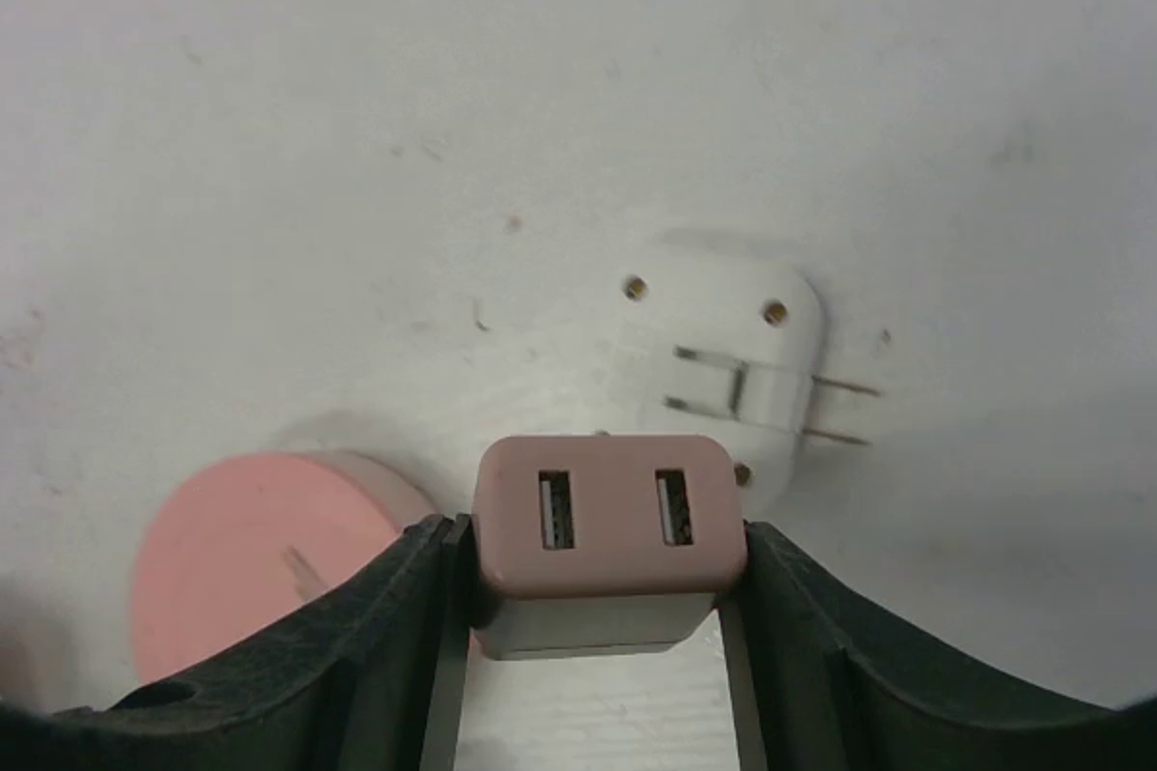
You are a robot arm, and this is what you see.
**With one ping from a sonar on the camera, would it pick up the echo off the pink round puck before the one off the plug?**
No

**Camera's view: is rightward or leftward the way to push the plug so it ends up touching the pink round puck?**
Leftward

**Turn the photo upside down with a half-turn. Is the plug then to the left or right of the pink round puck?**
Left

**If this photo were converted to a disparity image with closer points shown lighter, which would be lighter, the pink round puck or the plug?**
The plug

